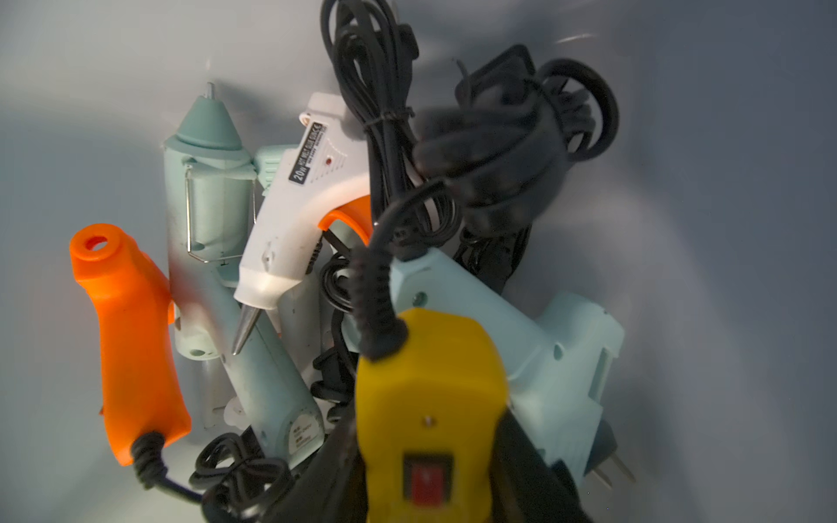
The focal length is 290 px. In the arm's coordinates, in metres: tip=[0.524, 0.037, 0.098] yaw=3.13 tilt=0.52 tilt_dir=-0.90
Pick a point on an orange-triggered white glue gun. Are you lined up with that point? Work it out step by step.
Orange-triggered white glue gun: pixel (308, 190)
Going straight down, the gripper lands at: (432, 421)
Error right in the image: about -0.061 m
Error up in the image: about 0.072 m
Image right, in the arm's axes = (cos(yaw), sin(yaw)) = (cos(3.13), sin(3.13)) = (-1.000, 0.012)
Image up, in the arm's axes = (-sin(yaw), cos(yaw)) = (-0.012, -1.000)
Move = error right * image right + error up * image up = -0.061 * (-1.000, 0.012) + 0.072 * (-0.012, -1.000) = (0.060, -0.073) m
Target = tip + move = (0.524, 0.037) + (0.060, -0.073) = (0.584, -0.036) m
Distance to move = sqrt(0.060^2 + (-0.073)^2) = 0.094 m
Lined up (within 0.02 m)? 0.094 >= 0.02, so no
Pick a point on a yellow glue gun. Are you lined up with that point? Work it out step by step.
Yellow glue gun: pixel (430, 389)
Going straight down, the gripper lands at: (432, 421)
Error right in the image: about 0.008 m
Error up in the image: about 0.024 m
Image right, in the arm's axes = (cos(yaw), sin(yaw)) = (cos(3.13), sin(3.13)) = (-1.000, 0.012)
Image up, in the arm's axes = (-sin(yaw), cos(yaw)) = (-0.012, -1.000)
Move = error right * image right + error up * image up = 0.008 * (-1.000, 0.012) + 0.024 * (-0.012, -1.000) = (-0.008, -0.024) m
Target = tip + move = (0.524, 0.037) + (-0.008, -0.024) = (0.516, 0.013) m
Distance to move = sqrt((-0.008)^2 + (-0.024)^2) = 0.025 m
Lined up (within 0.02 m)? 0.025 >= 0.02, so no
